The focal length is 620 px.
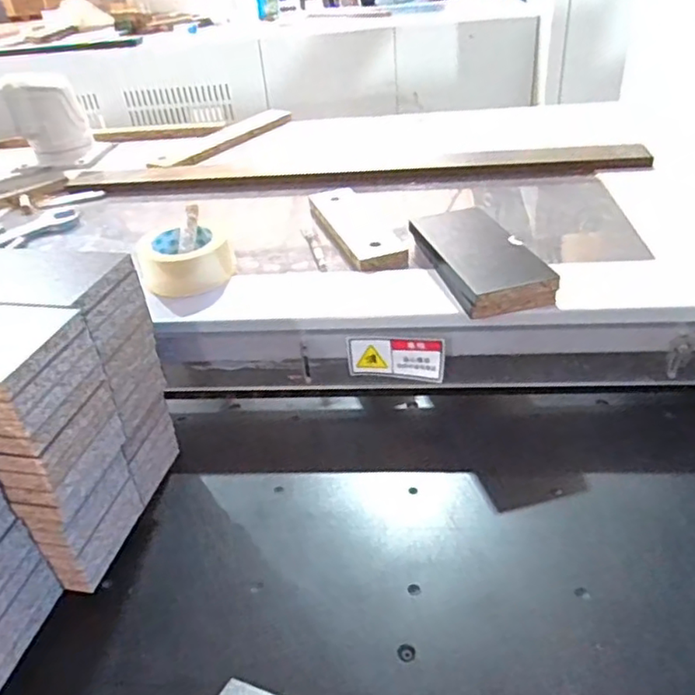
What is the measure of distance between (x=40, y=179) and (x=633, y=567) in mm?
1097

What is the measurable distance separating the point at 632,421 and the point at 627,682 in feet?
0.886

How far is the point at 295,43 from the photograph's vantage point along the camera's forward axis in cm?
265.2

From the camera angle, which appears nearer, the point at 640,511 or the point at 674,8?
the point at 640,511

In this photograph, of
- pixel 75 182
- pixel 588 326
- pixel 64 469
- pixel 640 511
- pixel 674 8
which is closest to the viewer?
pixel 64 469

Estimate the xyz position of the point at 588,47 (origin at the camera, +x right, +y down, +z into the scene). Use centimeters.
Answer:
(88.0, -109.3, 226.1)

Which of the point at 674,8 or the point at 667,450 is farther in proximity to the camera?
the point at 674,8

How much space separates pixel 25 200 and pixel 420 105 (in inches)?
79.16

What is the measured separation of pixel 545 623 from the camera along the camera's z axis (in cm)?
46.9

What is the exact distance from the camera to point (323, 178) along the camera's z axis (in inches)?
39.56

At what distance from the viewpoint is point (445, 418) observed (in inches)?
26.67

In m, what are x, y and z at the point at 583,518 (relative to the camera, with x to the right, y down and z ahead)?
(0.207, 0.149, 0.543)

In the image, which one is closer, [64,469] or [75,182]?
[64,469]

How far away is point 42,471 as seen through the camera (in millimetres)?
426

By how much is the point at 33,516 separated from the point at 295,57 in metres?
2.624

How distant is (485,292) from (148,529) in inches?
15.25

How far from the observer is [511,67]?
2536 millimetres

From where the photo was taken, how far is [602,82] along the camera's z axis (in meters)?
2.300

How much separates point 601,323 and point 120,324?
0.448m

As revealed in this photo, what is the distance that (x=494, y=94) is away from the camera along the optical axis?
2.551 m

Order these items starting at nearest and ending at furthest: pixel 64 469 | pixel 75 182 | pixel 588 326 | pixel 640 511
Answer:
pixel 64 469
pixel 640 511
pixel 588 326
pixel 75 182

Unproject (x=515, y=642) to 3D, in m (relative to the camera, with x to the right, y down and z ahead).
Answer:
(0.124, 0.218, 0.458)

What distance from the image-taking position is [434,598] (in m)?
0.494
